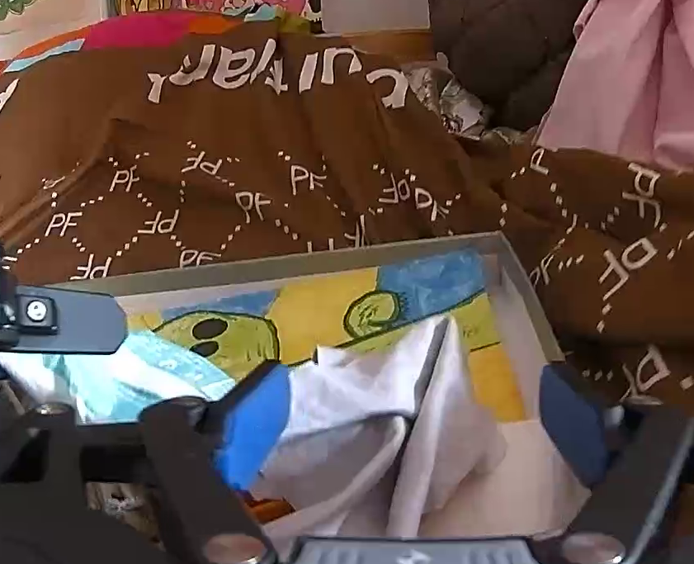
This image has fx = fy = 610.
### Give the depth of the white cloth located at (408, 436) relative to the camera. Give it in centimeters.
Approximately 18.5 cm.

### How far off is pixel (445, 224) from whoever took this picture? Give it in centimeters.
Depth: 43.1 cm.

### Need to know if pixel (162, 35) is further from the camera than pixel (294, 492).
yes

### Check which of pixel (328, 273) and pixel (17, 447) is farther from the camera.
Pixel (328, 273) is more distant.

### Depth to pixel (63, 103), please. Give it in centimeters.
Somewhere near 60.9 cm.

### Need depth of pixel (20, 73) from the camera. Give it in centimeters.
I'd estimate 65.8 cm.

### What's the length of the vector from pixel (294, 492) to the white cloth located at (408, 436)? Give it in centimeters.
Approximately 4.0 cm.

### How far are pixel (328, 273) and pixel (17, 447) from each other? Give it in centimeters.
approx 33.7 cm

